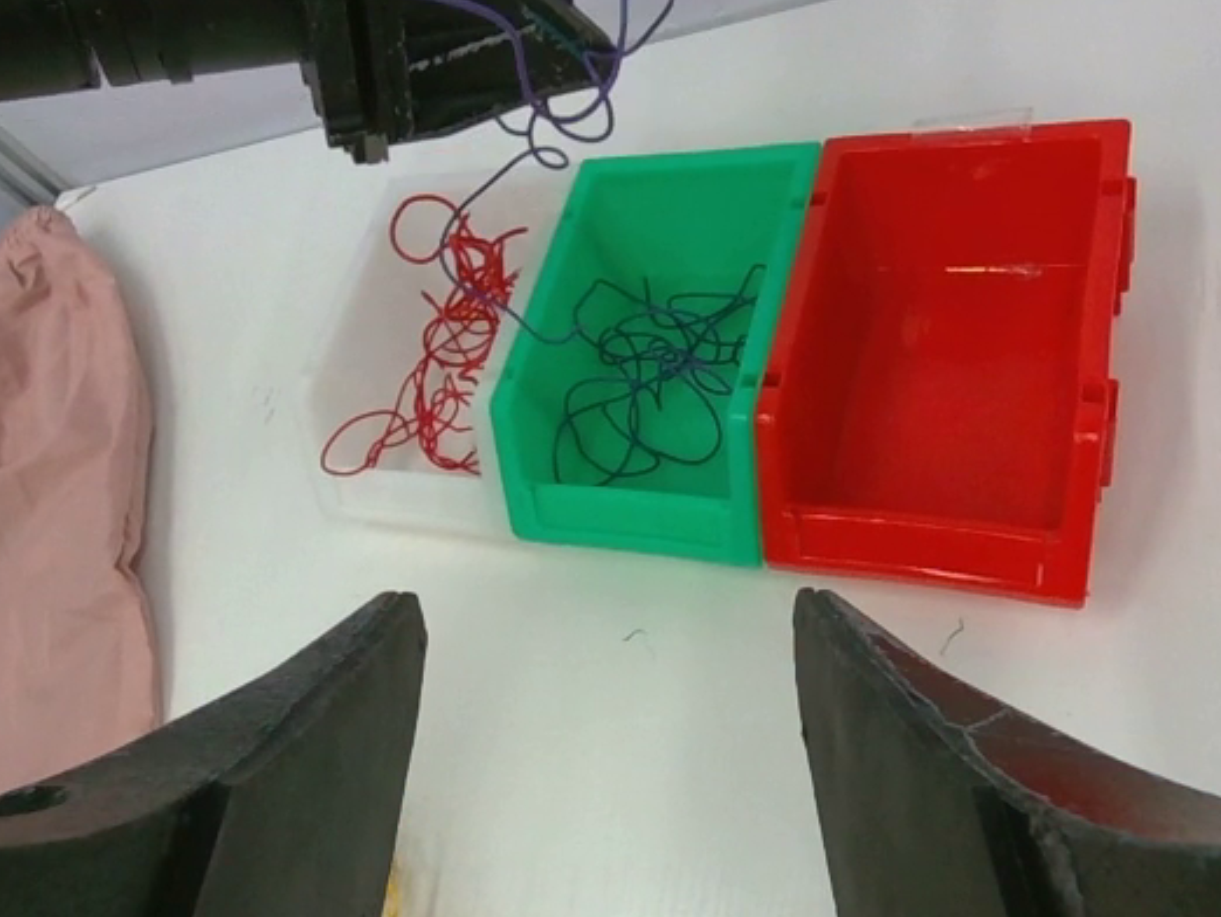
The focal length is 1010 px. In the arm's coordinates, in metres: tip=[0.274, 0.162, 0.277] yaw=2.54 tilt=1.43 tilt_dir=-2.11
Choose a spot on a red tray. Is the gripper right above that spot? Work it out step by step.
Red tray: at (936, 410)
Where the gripper would land: (911, 888)
Offset right in the image ~ 0.041 m
Offset up in the image ~ 0.193 m
Image right, in the arm's axes = (cos(yaw), sin(yaw)) = (cos(2.54), sin(2.54)) = (-0.824, 0.566)
Image up, in the arm's axes = (-sin(yaw), cos(yaw)) = (-0.566, -0.824)
Move = offset right * image right + offset up * image up = 0.041 * (-0.824, 0.566) + 0.193 * (-0.566, -0.824) = (-0.143, -0.136) m
Target = tip + move = (0.274, 0.162) + (-0.143, -0.136) = (0.131, 0.026) m
Distance to move = sqrt((-0.143)**2 + (-0.136)**2) = 0.197 m
Lined up (within 0.02 m)? 0.197 >= 0.02, so no
